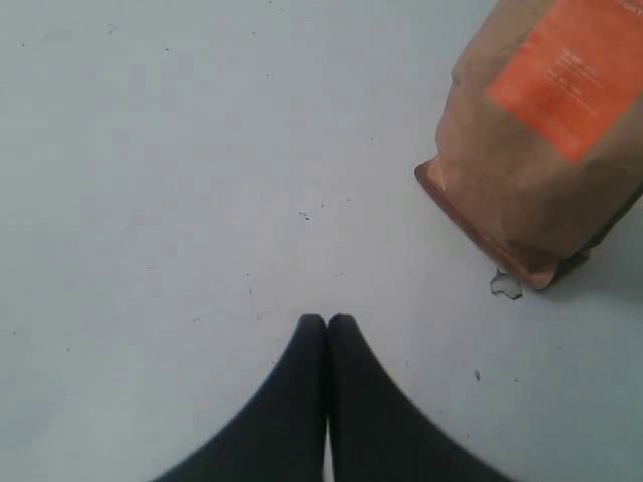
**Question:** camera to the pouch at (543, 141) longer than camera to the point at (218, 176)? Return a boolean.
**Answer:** False

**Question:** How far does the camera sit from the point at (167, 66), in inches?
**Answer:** That's 16.7 inches.

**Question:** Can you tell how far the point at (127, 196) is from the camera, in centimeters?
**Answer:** Close to 33.5 centimeters.

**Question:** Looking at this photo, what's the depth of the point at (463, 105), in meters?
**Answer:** I'd estimate 0.303 meters.

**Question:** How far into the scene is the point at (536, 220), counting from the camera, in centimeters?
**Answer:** It's 28.7 centimeters away.

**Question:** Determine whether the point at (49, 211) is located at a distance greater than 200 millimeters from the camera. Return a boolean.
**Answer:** True

